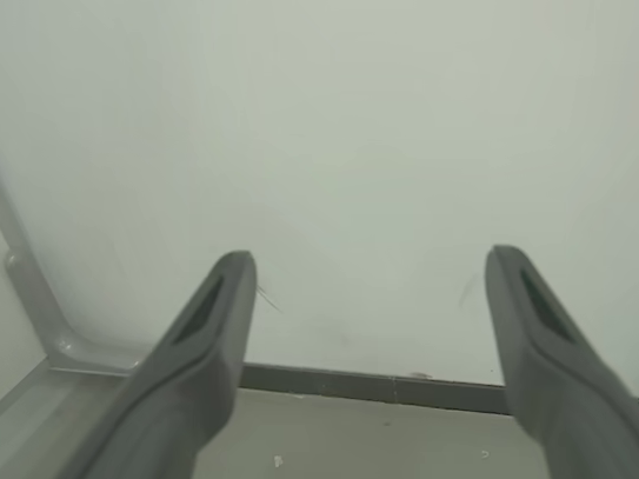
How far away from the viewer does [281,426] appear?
742 mm

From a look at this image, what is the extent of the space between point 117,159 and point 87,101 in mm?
70

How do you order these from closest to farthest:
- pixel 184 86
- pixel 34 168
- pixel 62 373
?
1. pixel 184 86
2. pixel 34 168
3. pixel 62 373

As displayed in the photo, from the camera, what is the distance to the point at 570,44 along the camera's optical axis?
0.455m

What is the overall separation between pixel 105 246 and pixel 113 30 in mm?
287

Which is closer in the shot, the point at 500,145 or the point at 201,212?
the point at 500,145

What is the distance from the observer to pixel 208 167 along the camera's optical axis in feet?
2.105

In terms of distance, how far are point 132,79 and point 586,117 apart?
1.451ft

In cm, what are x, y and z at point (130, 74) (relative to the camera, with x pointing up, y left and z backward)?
(17.1, 19.6, -61.4)

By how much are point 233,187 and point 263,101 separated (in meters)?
0.110

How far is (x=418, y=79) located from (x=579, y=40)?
133 mm

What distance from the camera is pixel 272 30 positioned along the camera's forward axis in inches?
21.05

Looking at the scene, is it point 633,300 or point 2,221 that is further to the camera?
point 2,221

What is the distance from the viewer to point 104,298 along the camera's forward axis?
2.686 feet

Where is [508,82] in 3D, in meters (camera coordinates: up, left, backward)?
(0.132, -0.159, -0.487)

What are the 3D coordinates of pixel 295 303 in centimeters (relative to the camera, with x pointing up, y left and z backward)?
(-7.6, 2.8, -70.5)

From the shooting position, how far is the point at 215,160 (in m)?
0.633

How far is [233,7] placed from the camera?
0.536 m

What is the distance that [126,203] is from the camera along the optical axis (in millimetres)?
709

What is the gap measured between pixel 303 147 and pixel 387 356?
0.275 meters

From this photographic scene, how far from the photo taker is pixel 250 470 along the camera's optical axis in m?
0.693

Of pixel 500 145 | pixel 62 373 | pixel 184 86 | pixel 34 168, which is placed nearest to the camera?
pixel 500 145

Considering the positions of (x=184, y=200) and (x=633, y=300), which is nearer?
(x=633, y=300)
